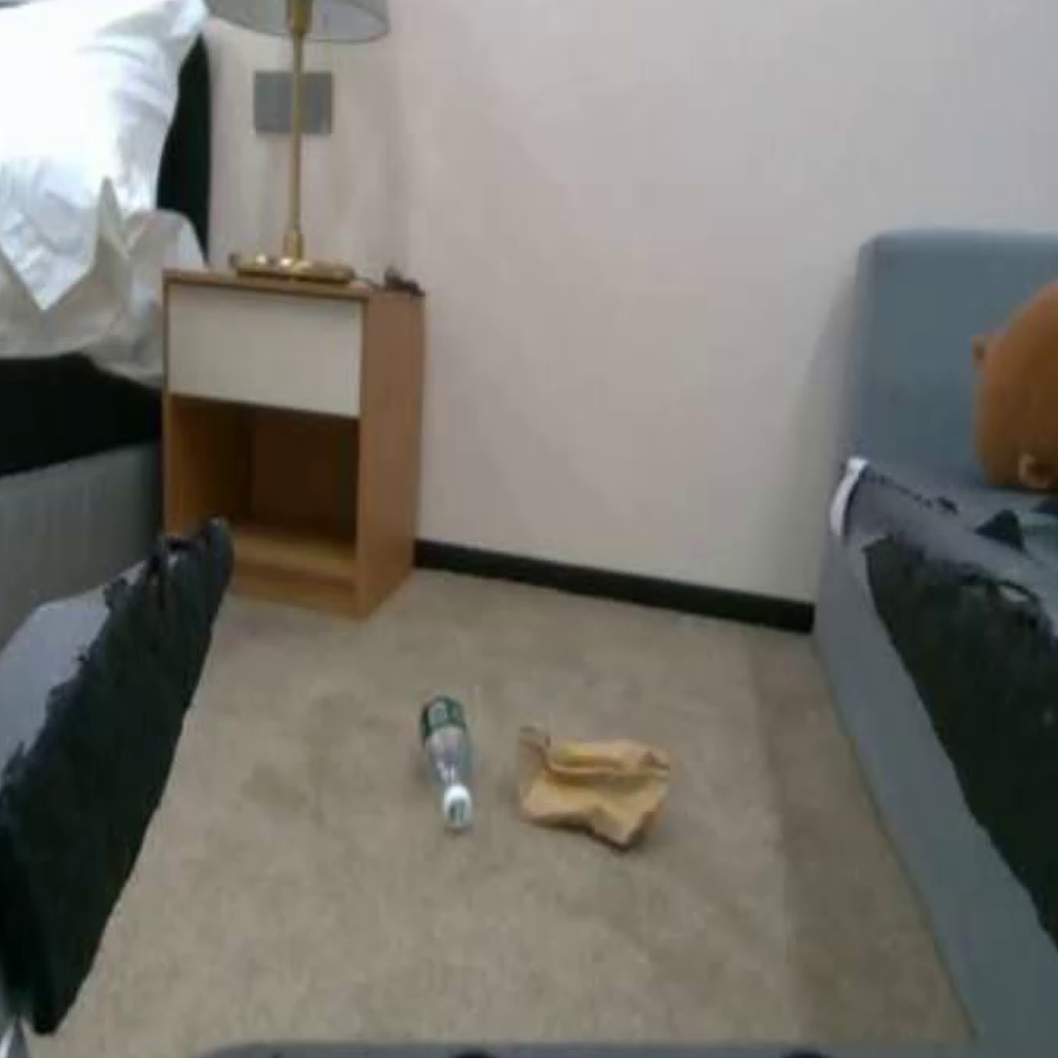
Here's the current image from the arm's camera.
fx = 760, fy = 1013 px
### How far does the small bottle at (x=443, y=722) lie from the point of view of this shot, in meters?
About 0.927 meters.

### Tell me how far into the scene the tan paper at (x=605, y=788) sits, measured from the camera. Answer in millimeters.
The tan paper at (x=605, y=788) sits about 870 millimeters away.

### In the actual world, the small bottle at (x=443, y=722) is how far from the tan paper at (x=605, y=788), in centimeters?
I'd say 20.1 centimeters.

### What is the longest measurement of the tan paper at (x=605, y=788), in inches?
Roughly 6.5 inches.

